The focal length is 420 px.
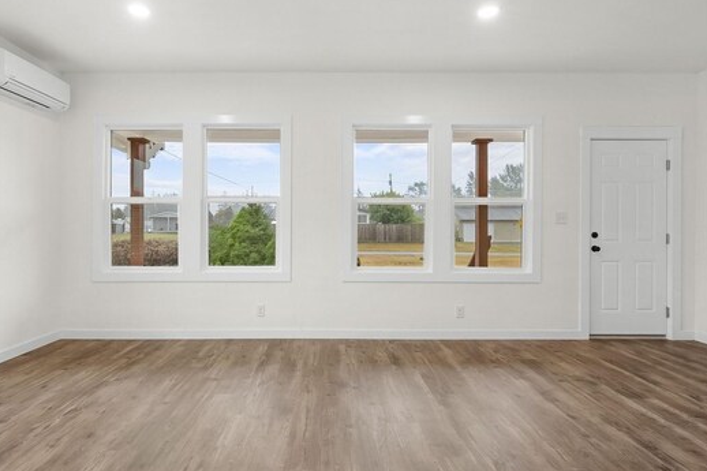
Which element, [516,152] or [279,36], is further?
[516,152]

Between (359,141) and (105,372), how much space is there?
128 inches

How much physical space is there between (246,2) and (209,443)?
2873 millimetres

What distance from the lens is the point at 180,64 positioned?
402 centimetres

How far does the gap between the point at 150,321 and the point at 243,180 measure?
178 cm

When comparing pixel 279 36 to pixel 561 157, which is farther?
pixel 561 157

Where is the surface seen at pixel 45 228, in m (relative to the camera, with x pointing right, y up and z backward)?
(-3.10, 0.07, -3.96)

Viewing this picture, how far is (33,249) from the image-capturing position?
3794 millimetres

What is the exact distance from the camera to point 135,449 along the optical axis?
2106mm

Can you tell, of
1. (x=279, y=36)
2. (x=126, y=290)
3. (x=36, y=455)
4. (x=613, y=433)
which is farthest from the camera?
(x=126, y=290)

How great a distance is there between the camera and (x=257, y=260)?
4.46m

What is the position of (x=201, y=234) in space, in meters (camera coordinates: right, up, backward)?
(-1.62, 0.02, -4.30)

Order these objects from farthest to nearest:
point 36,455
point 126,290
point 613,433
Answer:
point 126,290
point 613,433
point 36,455

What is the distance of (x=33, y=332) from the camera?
3.81 m

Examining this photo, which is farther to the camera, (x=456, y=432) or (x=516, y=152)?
(x=516, y=152)

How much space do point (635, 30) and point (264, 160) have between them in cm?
350

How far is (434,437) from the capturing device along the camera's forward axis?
2.37m

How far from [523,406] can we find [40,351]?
4150mm

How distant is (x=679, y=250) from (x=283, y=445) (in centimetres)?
456

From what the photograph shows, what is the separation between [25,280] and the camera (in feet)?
12.1

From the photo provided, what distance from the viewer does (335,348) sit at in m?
4.02

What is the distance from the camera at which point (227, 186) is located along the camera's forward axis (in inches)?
174

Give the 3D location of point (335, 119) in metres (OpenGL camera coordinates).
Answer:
(-0.21, 1.22, -4.36)
